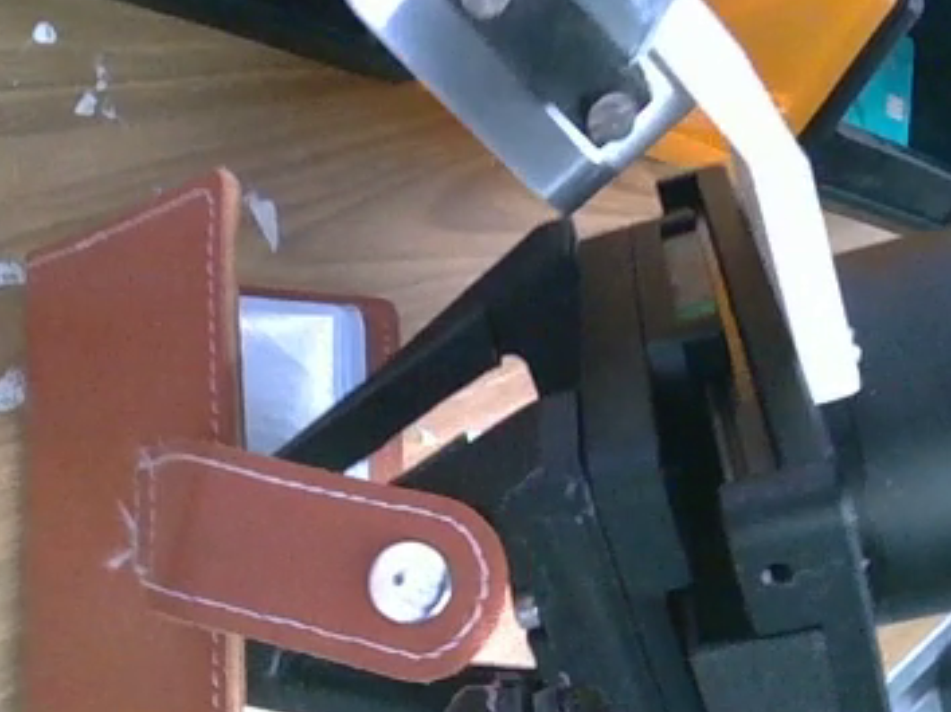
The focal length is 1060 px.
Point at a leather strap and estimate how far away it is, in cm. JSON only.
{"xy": [261, 546], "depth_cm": 13.6}
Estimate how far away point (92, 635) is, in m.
0.180
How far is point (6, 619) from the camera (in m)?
0.201
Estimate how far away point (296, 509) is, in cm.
13.4
